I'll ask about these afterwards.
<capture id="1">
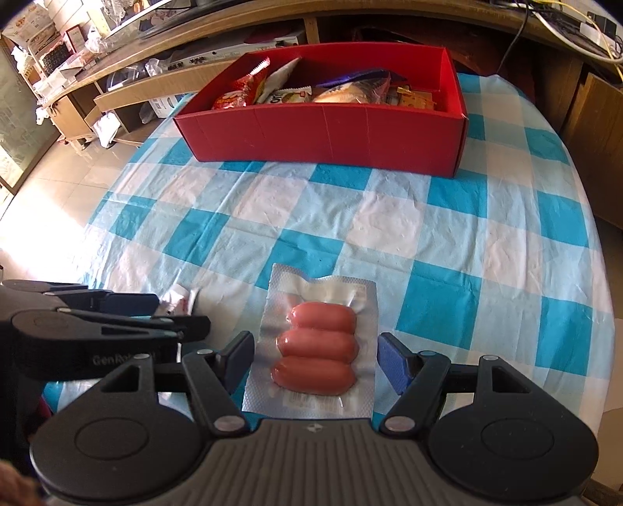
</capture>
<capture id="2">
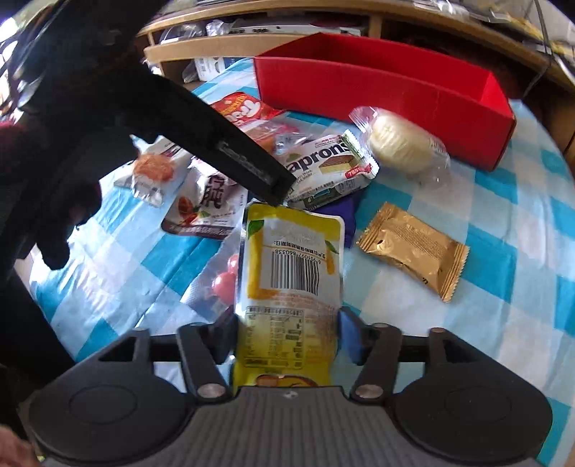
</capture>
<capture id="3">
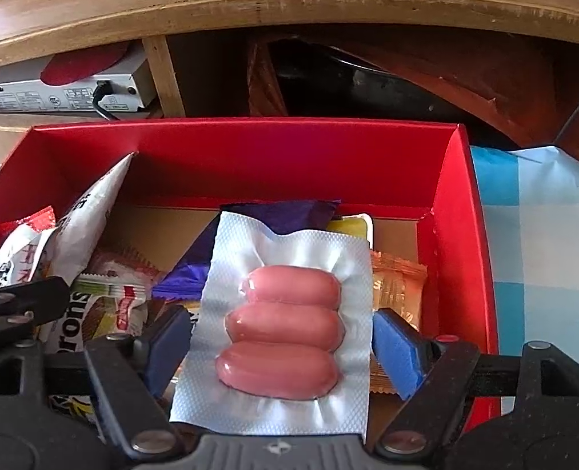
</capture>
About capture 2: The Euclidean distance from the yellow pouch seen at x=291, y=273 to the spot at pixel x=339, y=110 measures 21 centimeters.
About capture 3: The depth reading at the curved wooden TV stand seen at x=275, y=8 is 20 centimeters.
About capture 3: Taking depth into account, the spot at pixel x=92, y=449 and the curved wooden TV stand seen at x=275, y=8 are 21 centimeters apart.
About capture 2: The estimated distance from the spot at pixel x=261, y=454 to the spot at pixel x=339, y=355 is 11 centimeters.
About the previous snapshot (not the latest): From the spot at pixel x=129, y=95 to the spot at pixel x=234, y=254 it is 13 centimeters.
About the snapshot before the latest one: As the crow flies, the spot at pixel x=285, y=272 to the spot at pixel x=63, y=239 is 12 centimeters.
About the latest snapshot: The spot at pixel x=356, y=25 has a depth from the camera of 29 centimeters.
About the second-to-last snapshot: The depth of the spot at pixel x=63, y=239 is 10 centimeters.
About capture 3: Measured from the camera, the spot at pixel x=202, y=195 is 28 centimeters away.
